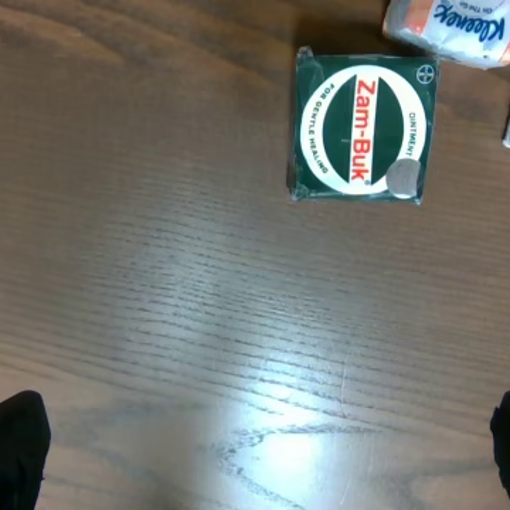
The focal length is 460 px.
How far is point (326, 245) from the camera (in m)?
0.241
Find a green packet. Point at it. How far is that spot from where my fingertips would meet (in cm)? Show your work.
Where the fingertips would meet: pixel (261, 418), depth ~ 9.5 cm
Green packet: pixel (364, 115), depth ~ 19.9 cm
Ahead = object depth - fingertip depth = 19.9 - 9.5 = 10.4 cm
Right of the fingertips ~ 4.4 cm
Down from the fingertips ~ -9.5 cm
Distance = sqrt(ahead**2 + right**2 + down**2) = sqrt(10.4**2 + 4.4**2 + (-9.5)**2) = 14.8 cm
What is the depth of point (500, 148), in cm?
22.4
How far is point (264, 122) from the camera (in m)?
0.224
